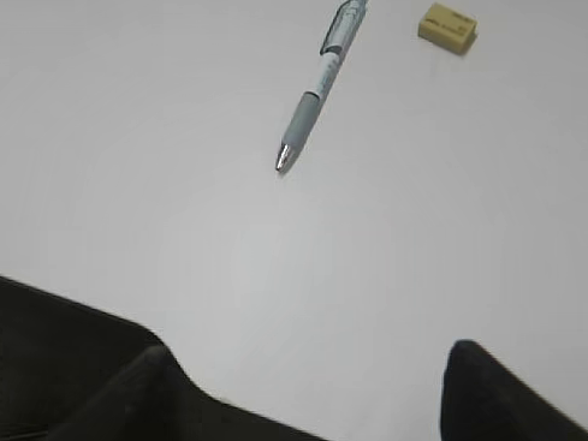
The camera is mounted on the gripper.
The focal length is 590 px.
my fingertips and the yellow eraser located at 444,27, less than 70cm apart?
Yes.
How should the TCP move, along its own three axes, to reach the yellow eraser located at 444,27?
8.8cm right, 5.6cm up, 30.1cm forward.
